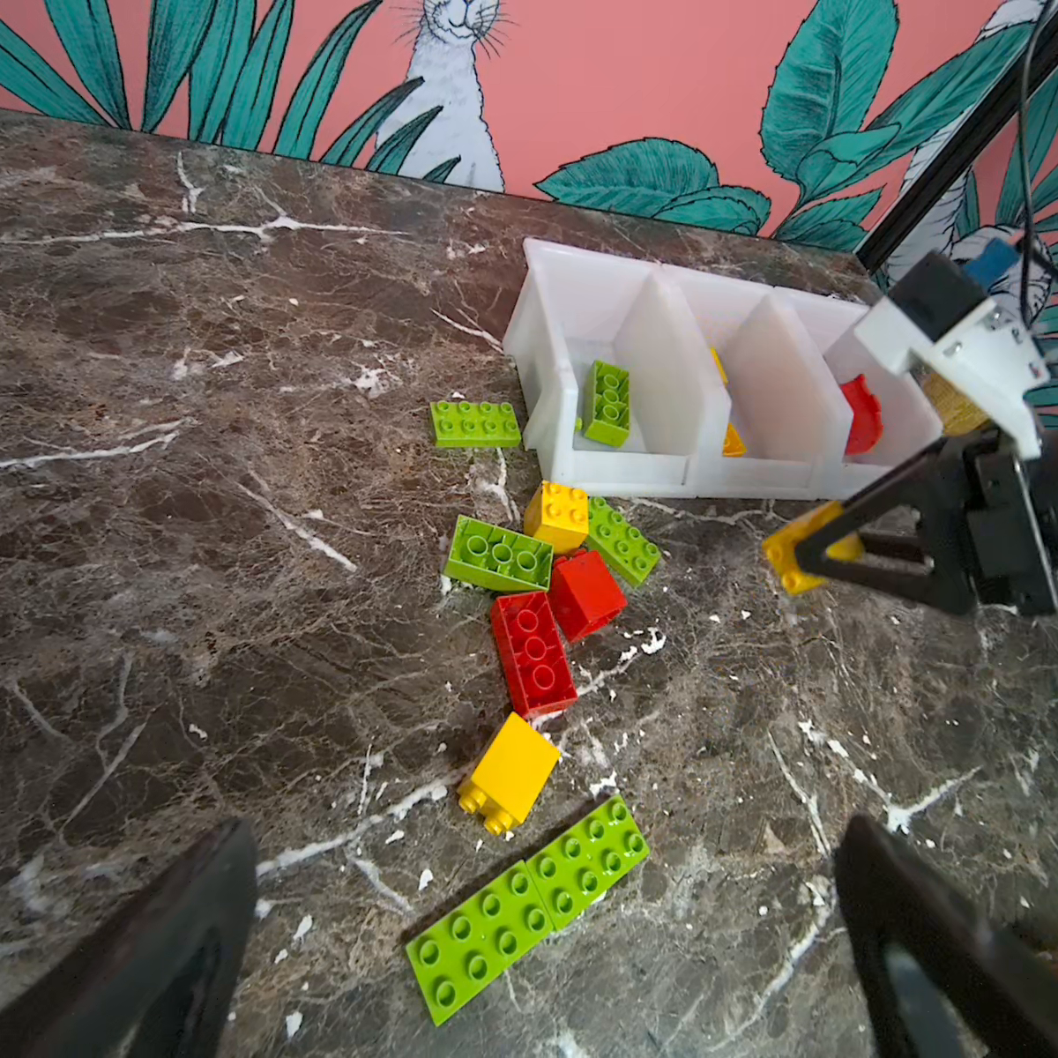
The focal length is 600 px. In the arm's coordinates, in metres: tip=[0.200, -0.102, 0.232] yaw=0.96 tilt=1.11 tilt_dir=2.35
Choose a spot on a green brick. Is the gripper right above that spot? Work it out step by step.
Green brick: at (495, 927)
Where the gripper would land: (366, 924)
Gap right in the picture ≈ 0.057 m
Gap up in the picture ≈ -0.001 m
Picture right, in the arm's axes = (cos(yaw), sin(yaw)) = (cos(0.96), sin(0.96)) = (0.574, 0.819)
Picture up, in the arm's axes = (-sin(yaw), cos(yaw)) = (-0.819, 0.574)
Move = gap right · picture right + gap up · picture up = 0.057 · (0.574, 0.819) + (-0.001) · (-0.819, 0.574) = (0.034, 0.046) m
Goal = tip + move = (0.200, -0.102) + (0.034, 0.046) = (0.234, -0.056) m
Length of the move = √(0.034² + 0.046²) = 0.057 m
Lined up (within 0.02 m)? 0.057 ≥ 0.02, so no
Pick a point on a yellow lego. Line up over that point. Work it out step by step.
Yellow lego: at (501, 791)
Where the gripper would land: (366, 924)
Gap right in the picture ≈ 0.051 m
Gap up in the picture ≈ 0.049 m
Picture right, in the arm's axes = (cos(yaw), sin(yaw)) = (cos(0.96), sin(0.96)) = (0.574, 0.819)
Picture up, in the arm's axes = (-sin(yaw), cos(yaw)) = (-0.819, 0.574)
Move = gap right · picture right + gap up · picture up = 0.051 · (0.574, 0.819) + 0.049 · (-0.819, 0.574) = (-0.011, 0.070) m
Goal = tip + move = (0.200, -0.102) + (-0.011, 0.070) = (0.189, -0.032) m
Length of the move = √((-0.011)² + 0.070²) = 0.071 m
Lined up before moving (within 0.02 m)? 0.071 ≥ 0.02, so no
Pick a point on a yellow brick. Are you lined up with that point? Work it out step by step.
Yellow brick: at (554, 519)
Where the gripper would land: (366, 924)
Gap right in the picture ≈ 0.079 m
Gap up in the picture ≈ 0.197 m
Picture right, in the arm's axes = (cos(yaw), sin(yaw)) = (cos(0.96), sin(0.96)) = (0.574, 0.819)
Picture up, in the arm's axes = (-sin(yaw), cos(yaw)) = (-0.819, 0.574)
Move = gap right · picture right + gap up · picture up = 0.079 · (0.574, 0.819) + 0.197 · (-0.819, 0.574) = (-0.116, 0.178) m
Goal = tip + move = (0.200, -0.102) + (-0.116, 0.178) = (0.084, 0.076) m
Length of the move = √((-0.116)² + 0.178²) = 0.212 m
Lined up (within 0.02 m)? 0.212 ≥ 0.02, so no
